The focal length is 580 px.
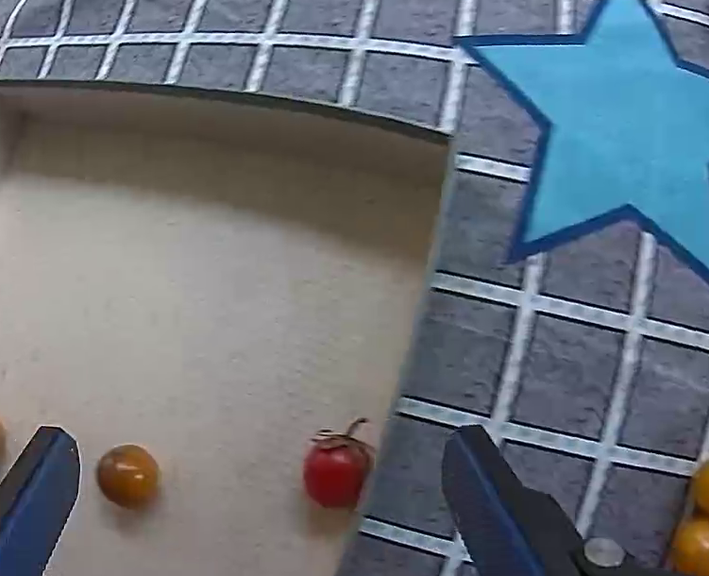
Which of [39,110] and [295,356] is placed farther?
[39,110]

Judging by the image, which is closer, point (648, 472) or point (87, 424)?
point (648, 472)

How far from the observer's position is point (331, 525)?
0.616 ft

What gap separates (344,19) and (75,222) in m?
0.142

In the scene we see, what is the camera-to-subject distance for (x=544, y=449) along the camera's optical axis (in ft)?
0.598

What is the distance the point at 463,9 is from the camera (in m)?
0.212

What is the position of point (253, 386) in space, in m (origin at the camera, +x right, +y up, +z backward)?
(-0.035, -0.035, -0.200)

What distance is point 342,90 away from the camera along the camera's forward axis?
0.704ft

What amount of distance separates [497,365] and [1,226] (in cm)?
22.3

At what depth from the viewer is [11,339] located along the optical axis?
8.75 inches

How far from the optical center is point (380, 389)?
19.3 centimetres

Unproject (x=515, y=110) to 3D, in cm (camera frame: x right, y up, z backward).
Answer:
(6.1, 6.4, -20.2)

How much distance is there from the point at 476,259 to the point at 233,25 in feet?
0.469

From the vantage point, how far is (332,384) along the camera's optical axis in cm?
19.6

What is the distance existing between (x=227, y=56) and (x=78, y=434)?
0.169 meters

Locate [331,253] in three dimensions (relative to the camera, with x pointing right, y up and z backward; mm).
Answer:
(-8, 12, -204)

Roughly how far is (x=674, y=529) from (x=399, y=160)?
0.161 m

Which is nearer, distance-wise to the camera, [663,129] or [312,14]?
[663,129]

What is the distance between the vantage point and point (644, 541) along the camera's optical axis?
0.170m

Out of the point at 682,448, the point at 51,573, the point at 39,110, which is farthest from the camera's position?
the point at 39,110

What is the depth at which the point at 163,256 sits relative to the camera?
215 millimetres

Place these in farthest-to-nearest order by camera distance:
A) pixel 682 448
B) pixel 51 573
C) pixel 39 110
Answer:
pixel 39 110 > pixel 51 573 > pixel 682 448

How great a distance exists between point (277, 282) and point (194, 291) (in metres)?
0.032
